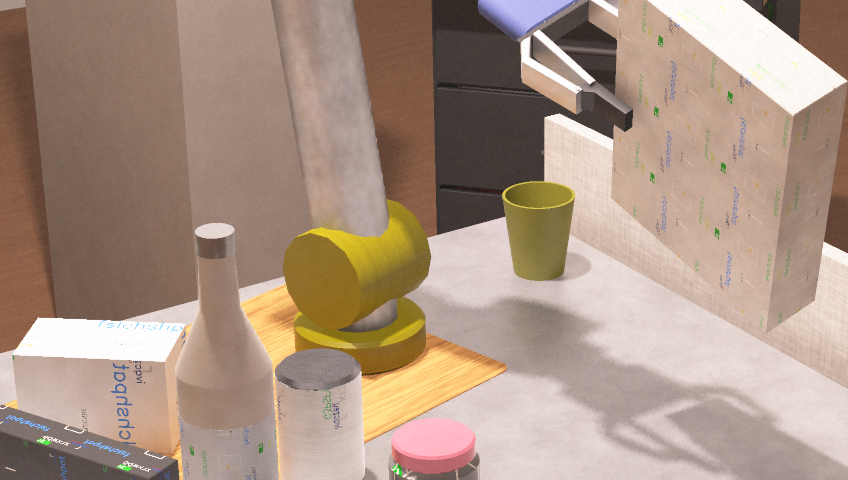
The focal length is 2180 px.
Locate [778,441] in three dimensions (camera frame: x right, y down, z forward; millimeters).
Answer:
(317, 180, 1948)

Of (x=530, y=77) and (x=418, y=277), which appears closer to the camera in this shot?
(x=530, y=77)

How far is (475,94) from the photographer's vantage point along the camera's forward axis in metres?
3.33

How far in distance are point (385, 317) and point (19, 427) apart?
0.41 m

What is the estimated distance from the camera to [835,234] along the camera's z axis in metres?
4.06

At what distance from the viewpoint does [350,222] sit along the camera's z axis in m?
2.05

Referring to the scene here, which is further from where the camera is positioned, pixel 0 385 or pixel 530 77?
pixel 0 385

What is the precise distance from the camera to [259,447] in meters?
1.70

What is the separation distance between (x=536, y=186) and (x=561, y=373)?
286mm

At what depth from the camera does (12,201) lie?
14.129ft

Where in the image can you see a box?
(103,378)

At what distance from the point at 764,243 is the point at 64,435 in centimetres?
60.0

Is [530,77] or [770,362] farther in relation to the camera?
[770,362]

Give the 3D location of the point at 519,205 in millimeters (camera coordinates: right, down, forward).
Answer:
(101, -36, 2299)

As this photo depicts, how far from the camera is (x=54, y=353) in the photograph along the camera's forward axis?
193.0cm

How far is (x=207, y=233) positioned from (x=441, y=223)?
1804 millimetres

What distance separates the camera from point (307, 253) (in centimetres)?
206.3

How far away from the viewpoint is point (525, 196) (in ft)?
7.54

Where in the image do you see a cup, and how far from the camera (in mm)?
(538,228), 2243 mm
